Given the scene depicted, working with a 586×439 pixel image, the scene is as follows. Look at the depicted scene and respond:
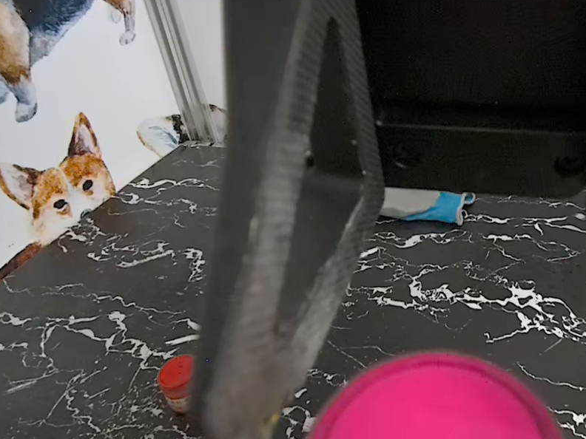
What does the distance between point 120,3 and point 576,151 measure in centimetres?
87.4

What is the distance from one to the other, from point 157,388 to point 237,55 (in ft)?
1.596

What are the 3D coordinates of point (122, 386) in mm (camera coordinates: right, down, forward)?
(-145, 144, 534)

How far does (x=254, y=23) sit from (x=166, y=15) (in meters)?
0.889

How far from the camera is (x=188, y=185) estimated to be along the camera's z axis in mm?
826

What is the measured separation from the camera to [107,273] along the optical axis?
685mm

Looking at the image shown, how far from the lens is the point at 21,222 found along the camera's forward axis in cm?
77.8

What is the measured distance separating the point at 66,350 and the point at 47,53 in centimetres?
39.7

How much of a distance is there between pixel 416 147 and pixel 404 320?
42.4 cm

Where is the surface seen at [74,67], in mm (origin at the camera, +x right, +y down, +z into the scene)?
(-288, -203, 814)

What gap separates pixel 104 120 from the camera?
2.833 ft

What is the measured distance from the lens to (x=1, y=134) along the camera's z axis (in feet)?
2.460

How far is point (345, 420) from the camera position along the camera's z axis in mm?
69

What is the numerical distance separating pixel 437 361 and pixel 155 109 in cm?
91.5

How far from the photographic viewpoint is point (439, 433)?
6.3cm

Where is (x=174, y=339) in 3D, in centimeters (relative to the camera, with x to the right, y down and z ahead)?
(-10.9, 11.3, 56.7)

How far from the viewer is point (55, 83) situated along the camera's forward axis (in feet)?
2.620

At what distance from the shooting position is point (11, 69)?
749 mm
